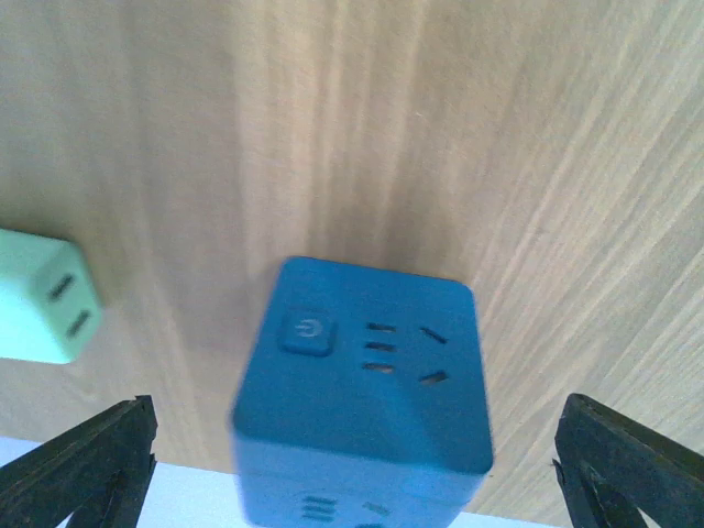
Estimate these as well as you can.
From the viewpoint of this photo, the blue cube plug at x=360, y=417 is 9.4 cm away.
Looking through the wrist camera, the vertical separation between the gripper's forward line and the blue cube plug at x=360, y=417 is 0.2 cm up.
